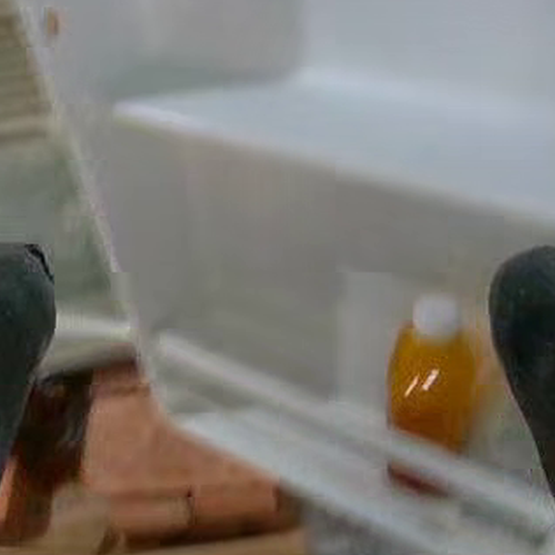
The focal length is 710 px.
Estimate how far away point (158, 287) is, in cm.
55.5
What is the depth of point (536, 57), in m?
0.33
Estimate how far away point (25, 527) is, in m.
0.87
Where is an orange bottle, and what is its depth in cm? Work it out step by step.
Position in the image: (434, 382)
Opposite edges: (389, 373), (476, 373)
Span in the image = 476 − 389 = 87 px
Physical span ≈ 5.8 cm
Depth = focal length × physical span ÷ span in the image = 710 × 5.8 ÷ 87 = 47.3 cm
